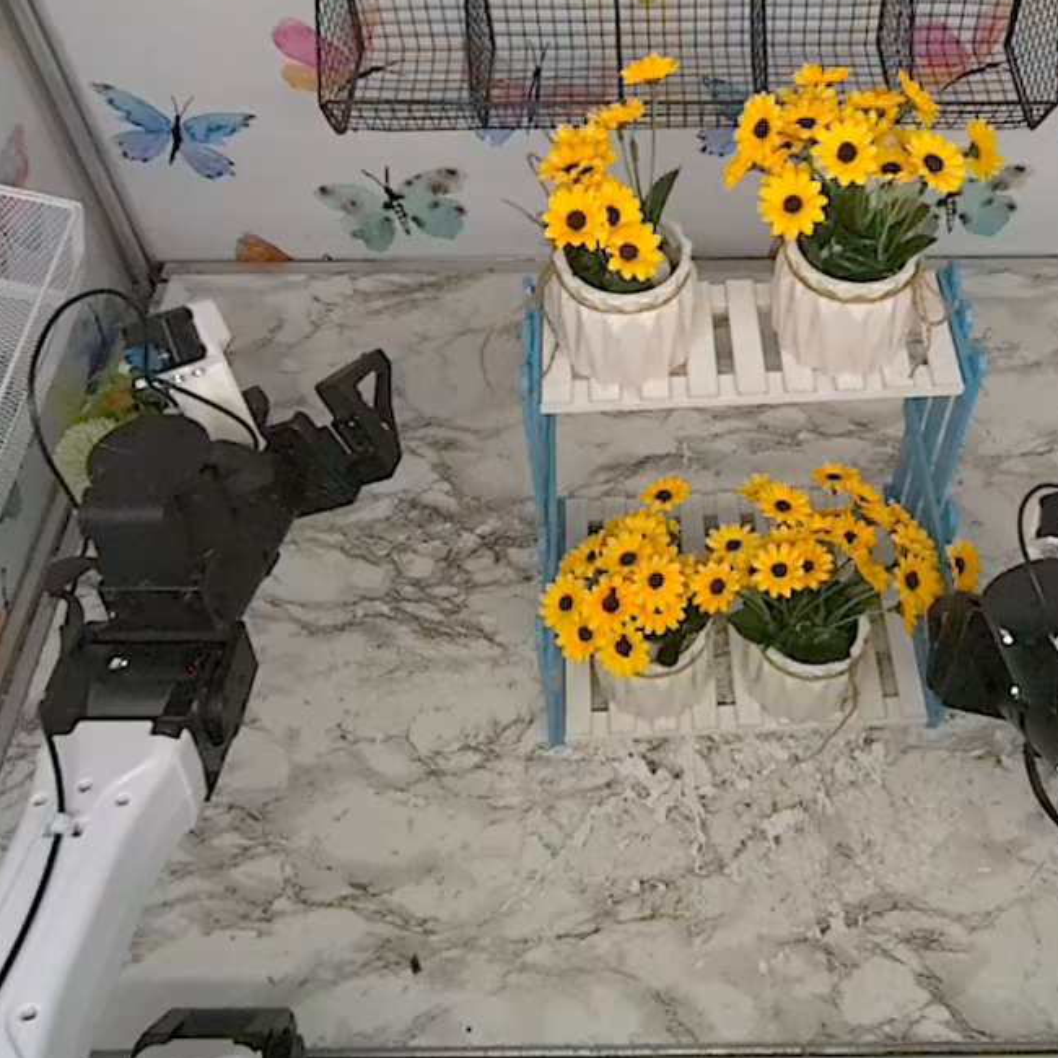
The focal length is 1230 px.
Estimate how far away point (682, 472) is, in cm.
107.9
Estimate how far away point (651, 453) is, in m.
1.089
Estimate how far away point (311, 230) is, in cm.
124.9
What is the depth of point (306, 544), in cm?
103.5
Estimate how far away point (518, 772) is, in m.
0.907
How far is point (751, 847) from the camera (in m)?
0.871
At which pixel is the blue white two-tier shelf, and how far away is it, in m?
(738, 537), 0.826 m
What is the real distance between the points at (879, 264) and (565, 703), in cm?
41.0
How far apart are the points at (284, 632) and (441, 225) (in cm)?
44.7
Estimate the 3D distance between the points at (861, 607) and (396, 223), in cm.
63.6
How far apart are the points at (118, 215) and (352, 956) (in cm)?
73.4
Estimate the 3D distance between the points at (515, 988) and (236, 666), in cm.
36.0
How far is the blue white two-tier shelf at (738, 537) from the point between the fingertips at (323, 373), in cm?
29.3
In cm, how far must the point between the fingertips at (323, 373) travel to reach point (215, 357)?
11.0
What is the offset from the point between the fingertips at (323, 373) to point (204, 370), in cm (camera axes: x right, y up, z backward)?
-3.7, 0.1, 10.6
